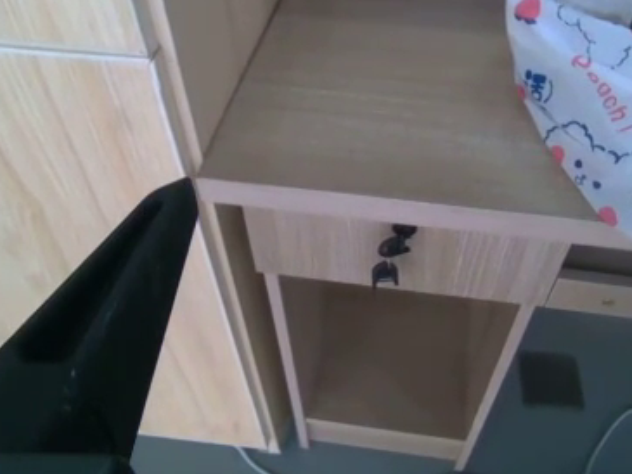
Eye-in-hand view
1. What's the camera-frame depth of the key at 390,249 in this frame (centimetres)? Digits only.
47.4
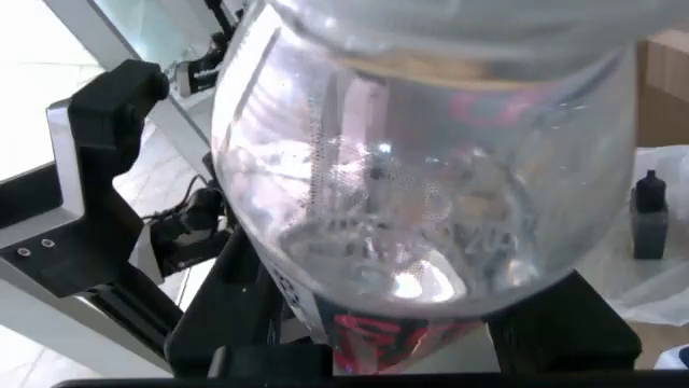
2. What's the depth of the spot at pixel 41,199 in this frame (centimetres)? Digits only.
26.8
